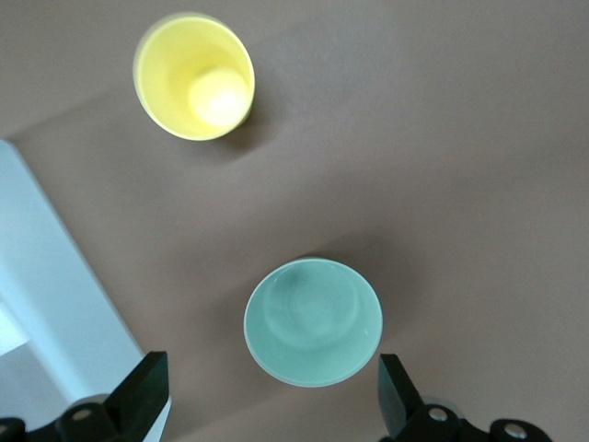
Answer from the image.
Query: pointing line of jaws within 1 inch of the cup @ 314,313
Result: No
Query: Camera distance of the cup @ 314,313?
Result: 13.9 inches
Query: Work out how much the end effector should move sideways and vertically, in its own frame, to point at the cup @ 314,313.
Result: Right 1.1 inches, then down 1.6 inches
